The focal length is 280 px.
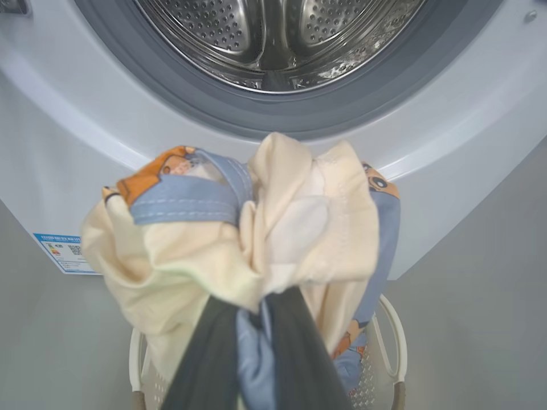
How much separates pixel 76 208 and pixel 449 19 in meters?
0.402

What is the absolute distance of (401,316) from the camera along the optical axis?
1.645ft

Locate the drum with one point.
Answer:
(276, 39)

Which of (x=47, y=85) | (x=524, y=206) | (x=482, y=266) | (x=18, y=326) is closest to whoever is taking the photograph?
(x=47, y=85)

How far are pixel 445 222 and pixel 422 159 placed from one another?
0.484 ft

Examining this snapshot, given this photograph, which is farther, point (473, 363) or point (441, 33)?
point (473, 363)

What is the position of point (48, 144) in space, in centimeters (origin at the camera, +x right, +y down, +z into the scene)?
(-20.2, -5.4, 24.3)

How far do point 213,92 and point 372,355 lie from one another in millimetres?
355

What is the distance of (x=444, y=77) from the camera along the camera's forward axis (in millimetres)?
246

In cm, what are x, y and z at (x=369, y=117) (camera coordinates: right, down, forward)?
(9.2, -8.4, 27.2)

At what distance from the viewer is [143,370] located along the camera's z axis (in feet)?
0.923

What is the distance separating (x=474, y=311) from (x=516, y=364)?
0.098 meters

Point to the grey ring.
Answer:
[298,120]

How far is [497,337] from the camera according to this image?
0.499 metres

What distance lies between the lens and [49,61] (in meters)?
0.197

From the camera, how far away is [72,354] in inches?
15.26

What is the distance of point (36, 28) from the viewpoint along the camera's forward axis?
17.8cm

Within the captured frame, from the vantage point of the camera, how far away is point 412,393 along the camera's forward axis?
42.5 cm

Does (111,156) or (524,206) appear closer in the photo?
(111,156)
